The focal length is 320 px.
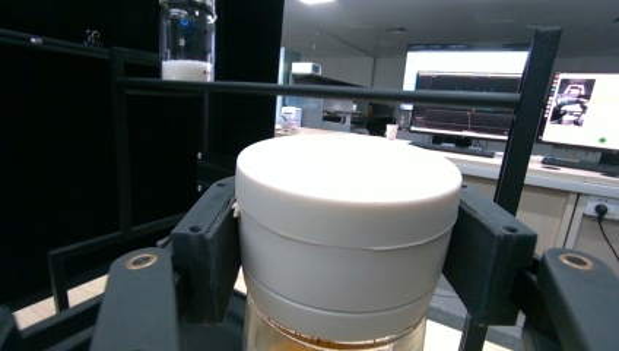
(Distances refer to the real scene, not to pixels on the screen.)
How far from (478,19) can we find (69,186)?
5371mm

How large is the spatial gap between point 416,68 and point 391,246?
4875 mm

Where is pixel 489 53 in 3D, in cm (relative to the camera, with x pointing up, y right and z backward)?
(155.8, 230.2, -402.1)

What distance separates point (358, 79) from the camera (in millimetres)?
6467

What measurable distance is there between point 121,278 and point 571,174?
4.946ft

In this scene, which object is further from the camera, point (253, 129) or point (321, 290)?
point (253, 129)

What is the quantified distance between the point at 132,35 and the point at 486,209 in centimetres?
141.2

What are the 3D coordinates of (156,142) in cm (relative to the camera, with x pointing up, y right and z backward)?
(13.5, -61.7, -128.6)

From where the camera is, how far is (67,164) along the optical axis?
103.6 cm

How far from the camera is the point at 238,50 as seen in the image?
4.902 ft

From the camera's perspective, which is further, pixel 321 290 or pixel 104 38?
pixel 104 38

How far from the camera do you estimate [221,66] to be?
141.0cm

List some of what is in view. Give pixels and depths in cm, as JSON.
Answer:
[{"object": "white lid", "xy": [346, 220], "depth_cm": 6.4}]

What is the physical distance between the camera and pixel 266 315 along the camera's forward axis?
0.265ft

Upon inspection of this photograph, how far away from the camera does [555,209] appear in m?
1.228

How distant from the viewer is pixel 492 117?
1673 mm

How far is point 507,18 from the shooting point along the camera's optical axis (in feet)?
14.760

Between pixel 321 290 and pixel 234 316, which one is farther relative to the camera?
pixel 234 316
